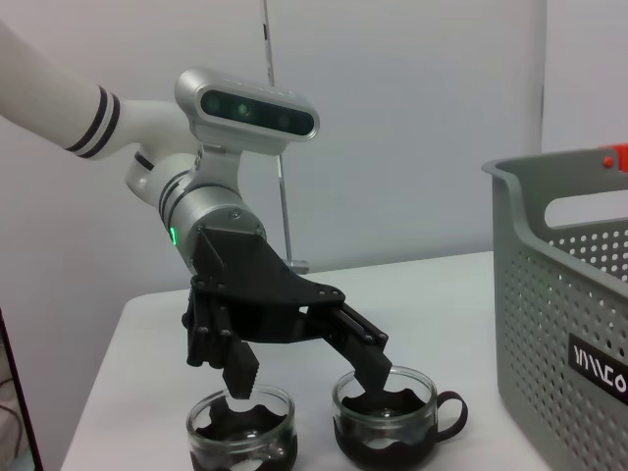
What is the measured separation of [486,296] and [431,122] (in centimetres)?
25.9

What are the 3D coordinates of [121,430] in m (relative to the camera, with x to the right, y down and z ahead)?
(-0.164, 0.158, 0.493)

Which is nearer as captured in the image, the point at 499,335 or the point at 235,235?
the point at 235,235

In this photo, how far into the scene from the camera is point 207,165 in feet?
1.351

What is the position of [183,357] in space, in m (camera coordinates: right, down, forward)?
(-0.139, 0.122, 0.607)

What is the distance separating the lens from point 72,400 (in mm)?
837

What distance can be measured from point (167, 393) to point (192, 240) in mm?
209

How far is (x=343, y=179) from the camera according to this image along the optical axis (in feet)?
2.670

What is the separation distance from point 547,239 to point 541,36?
1.369ft

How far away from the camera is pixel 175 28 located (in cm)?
72.2

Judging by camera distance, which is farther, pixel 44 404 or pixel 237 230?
pixel 44 404

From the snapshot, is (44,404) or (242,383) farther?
(44,404)

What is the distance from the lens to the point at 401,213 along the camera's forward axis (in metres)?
0.843

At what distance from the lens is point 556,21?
0.778 m

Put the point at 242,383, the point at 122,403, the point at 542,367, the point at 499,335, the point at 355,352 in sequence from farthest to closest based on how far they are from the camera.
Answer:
the point at 122,403 → the point at 499,335 → the point at 542,367 → the point at 355,352 → the point at 242,383

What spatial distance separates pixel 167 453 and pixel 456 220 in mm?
546

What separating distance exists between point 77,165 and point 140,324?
0.714ft

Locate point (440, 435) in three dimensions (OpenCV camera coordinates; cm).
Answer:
(8.6, 14.3, 43.2)

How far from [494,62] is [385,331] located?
41.0 centimetres

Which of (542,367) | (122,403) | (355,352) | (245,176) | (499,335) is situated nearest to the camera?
(355,352)

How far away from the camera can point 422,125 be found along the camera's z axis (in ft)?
2.653

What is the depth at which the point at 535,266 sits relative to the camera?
38.1 cm

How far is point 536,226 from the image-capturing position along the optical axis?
1.622 feet
